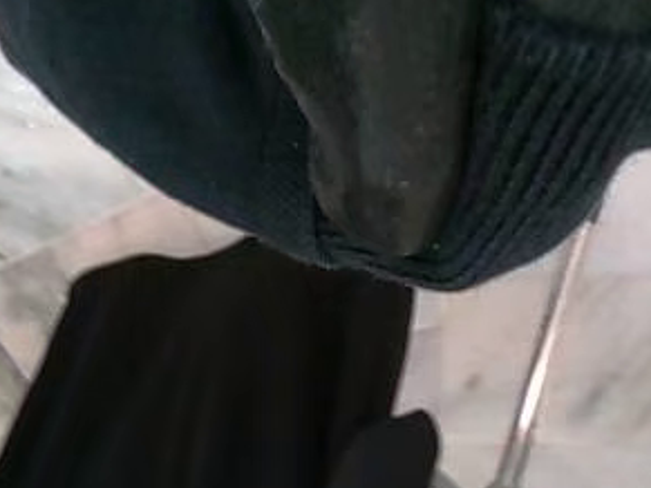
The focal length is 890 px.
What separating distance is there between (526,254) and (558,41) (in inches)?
1.05

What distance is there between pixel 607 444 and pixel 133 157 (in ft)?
3.797

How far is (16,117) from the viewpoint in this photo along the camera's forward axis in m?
0.991

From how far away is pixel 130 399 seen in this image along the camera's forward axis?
0.769 metres

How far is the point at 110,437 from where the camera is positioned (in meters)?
0.728

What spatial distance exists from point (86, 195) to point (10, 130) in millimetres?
104

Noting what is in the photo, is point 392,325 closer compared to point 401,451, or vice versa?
point 401,451

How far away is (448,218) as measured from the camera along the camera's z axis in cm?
8.5

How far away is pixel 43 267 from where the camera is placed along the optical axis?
3.651 ft

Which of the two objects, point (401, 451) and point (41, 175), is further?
point (41, 175)

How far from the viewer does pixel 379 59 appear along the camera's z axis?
7.8 cm

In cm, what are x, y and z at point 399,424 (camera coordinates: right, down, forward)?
(4.7, 11.4, 55.7)

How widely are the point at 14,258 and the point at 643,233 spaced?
0.741 meters

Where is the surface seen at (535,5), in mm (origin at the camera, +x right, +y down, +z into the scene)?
(18, -20, 76)

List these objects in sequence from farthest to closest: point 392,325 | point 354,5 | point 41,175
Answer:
point 41,175 → point 392,325 → point 354,5

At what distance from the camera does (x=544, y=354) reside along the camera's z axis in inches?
35.86

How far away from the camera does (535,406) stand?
89.0 cm

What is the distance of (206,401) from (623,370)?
61.8cm

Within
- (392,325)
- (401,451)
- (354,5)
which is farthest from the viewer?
(392,325)

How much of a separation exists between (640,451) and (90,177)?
2.615 ft

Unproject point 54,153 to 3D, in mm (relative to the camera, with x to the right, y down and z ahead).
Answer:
(-293, -97, 1011)

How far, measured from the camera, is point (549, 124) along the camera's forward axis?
0.077 m

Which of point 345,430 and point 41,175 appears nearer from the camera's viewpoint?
point 345,430
